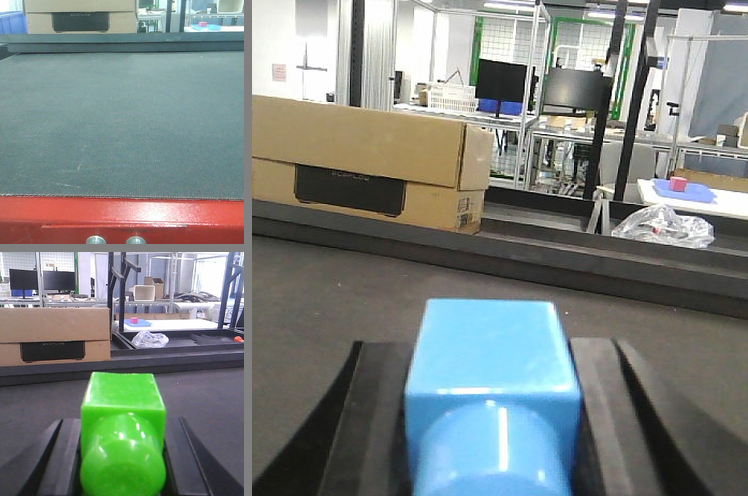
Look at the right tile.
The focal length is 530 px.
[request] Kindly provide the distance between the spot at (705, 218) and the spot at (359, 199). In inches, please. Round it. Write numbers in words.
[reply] forty-eight inches
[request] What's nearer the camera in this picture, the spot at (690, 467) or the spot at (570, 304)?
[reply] the spot at (690, 467)
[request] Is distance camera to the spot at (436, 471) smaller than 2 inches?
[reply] nope
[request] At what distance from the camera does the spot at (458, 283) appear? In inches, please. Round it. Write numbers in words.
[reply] thirty-nine inches
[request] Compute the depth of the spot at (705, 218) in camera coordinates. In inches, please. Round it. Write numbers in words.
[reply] seventy-one inches
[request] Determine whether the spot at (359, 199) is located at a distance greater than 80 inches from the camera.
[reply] nope
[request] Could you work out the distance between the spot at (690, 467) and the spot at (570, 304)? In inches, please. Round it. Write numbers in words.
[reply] thirty-five inches
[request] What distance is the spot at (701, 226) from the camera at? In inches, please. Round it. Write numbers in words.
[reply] sixty-five inches
